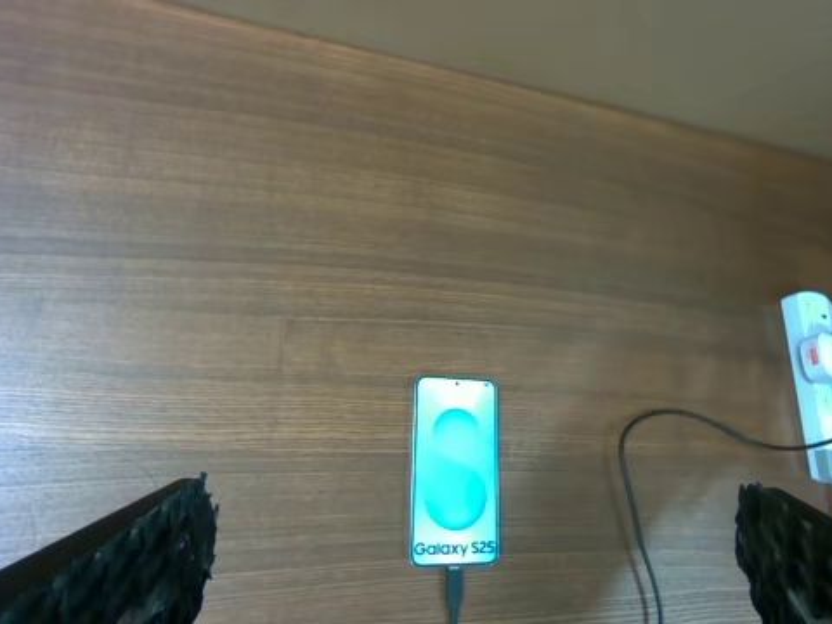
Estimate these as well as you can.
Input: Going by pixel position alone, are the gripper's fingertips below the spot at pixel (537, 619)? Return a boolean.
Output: false
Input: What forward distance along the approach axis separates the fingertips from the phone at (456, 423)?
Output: 305 mm
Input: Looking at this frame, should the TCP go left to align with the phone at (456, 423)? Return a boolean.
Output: true
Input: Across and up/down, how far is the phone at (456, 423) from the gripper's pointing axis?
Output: 24 mm to the left and 213 mm down
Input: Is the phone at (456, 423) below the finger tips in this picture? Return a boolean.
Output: false
